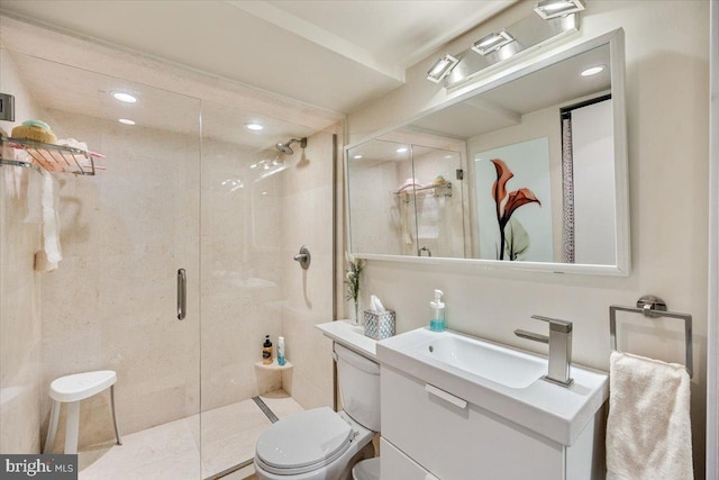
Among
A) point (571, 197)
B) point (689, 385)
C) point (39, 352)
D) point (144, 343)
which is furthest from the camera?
point (144, 343)

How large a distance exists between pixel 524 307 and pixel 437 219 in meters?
0.54

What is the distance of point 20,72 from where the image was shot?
4.69 feet

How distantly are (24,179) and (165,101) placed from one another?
792 millimetres

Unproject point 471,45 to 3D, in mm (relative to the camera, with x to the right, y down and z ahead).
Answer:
(493, -857, 1353)

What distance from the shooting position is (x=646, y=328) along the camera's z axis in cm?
92

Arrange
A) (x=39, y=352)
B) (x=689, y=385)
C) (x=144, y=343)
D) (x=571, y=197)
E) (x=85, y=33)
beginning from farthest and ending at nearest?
1. (x=144, y=343)
2. (x=39, y=352)
3. (x=85, y=33)
4. (x=571, y=197)
5. (x=689, y=385)

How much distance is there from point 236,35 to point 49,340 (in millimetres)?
1993

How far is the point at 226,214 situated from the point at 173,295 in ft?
2.18

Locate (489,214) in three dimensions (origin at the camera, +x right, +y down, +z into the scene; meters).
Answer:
(0.54, -0.11, 1.28)

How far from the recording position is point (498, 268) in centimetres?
124

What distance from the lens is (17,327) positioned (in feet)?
4.81

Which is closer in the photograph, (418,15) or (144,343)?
(418,15)

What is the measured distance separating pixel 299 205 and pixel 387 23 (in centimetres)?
134

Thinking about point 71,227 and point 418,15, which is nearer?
point 418,15

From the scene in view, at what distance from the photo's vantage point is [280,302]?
2.43 meters

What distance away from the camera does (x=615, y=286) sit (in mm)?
970

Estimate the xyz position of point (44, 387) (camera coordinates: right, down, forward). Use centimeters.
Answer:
(-179, 83, 174)

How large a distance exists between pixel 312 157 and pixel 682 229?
6.55 feet

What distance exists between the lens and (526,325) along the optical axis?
1185mm

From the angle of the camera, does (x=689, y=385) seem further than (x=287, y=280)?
No

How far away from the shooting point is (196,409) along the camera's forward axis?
215cm

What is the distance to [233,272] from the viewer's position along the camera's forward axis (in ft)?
7.41
